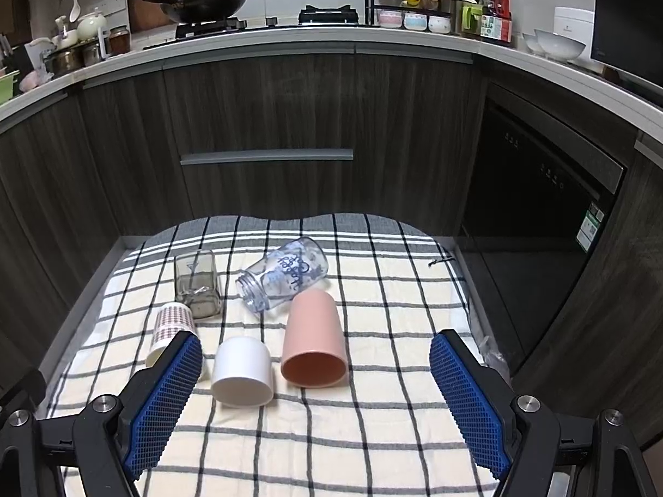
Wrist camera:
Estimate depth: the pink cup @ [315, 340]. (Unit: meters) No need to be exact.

About 0.35 m.

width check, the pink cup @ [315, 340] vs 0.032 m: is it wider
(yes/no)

Yes.

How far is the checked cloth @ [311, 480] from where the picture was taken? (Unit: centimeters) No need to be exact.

About 28 cm.

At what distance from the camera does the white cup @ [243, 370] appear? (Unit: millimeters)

About 324 mm.

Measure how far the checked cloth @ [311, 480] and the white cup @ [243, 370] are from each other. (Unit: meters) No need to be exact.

About 0.14 m.

